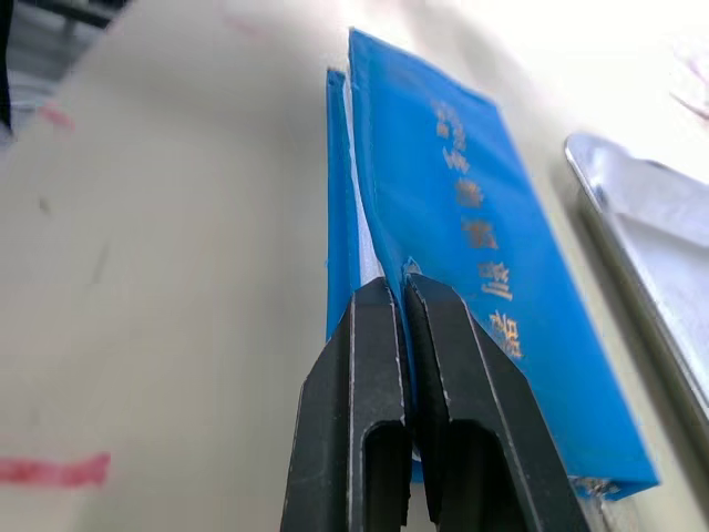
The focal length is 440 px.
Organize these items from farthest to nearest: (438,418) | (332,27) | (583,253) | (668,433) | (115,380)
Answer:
(332,27) → (583,253) → (668,433) → (115,380) → (438,418)

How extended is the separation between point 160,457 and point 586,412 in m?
0.102

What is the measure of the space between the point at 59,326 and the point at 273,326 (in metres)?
0.043

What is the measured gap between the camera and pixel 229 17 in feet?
0.643

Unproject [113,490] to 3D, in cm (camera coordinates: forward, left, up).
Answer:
(7.4, 4.1, -3.9)

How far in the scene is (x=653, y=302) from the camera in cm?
16.4

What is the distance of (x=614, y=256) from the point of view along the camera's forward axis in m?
0.182

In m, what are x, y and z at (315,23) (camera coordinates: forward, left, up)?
(0.228, 0.021, 0.124)

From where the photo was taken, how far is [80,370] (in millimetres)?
84

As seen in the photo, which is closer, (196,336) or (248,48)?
(196,336)

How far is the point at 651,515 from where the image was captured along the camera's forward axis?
115mm

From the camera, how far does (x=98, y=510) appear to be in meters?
0.071

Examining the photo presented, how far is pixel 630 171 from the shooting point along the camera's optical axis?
23.3 centimetres

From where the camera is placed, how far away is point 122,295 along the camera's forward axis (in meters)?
0.096

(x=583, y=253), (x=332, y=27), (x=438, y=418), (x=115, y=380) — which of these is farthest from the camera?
(x=332, y=27)

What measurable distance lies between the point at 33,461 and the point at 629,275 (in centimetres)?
19.4

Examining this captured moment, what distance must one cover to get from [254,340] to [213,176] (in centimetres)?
5.5

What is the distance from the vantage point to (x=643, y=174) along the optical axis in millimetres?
236

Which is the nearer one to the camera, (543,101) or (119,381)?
(119,381)

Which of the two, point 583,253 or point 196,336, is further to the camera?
point 583,253

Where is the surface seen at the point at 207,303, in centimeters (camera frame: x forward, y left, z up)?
(10.3, 3.5, -1.0)

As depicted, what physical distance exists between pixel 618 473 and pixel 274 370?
8.6 cm
